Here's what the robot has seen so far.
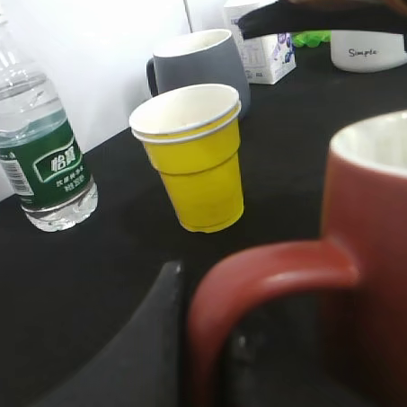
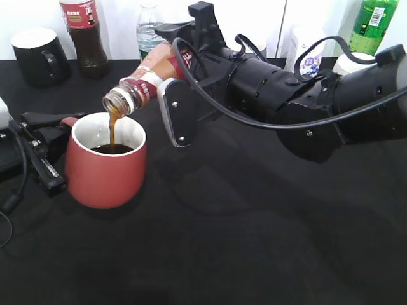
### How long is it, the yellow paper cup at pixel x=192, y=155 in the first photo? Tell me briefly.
10.0 centimetres.

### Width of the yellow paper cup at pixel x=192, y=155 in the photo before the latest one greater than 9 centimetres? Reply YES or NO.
NO

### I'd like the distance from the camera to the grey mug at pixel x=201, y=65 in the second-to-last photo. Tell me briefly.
Roughly 40.9 centimetres.

